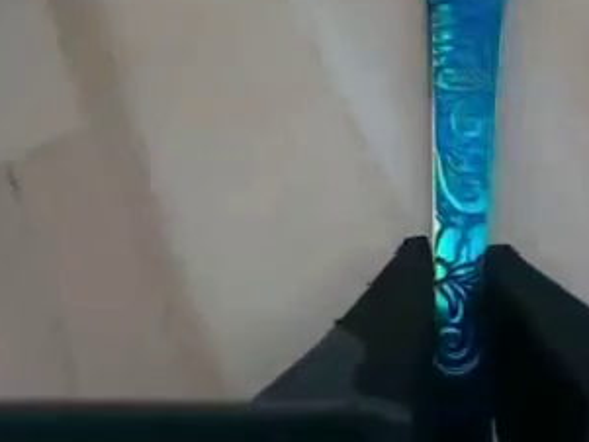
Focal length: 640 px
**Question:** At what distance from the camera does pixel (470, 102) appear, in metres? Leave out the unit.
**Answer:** 0.090

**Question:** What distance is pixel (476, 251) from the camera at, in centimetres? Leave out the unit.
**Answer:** 8.8

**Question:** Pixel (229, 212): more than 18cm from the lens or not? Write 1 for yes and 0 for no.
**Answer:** 0

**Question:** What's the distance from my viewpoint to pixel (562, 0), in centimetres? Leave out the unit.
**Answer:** 9.4

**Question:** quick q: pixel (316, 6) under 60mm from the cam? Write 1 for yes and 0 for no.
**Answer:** 0

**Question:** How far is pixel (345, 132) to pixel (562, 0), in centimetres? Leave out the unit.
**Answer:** 4.1

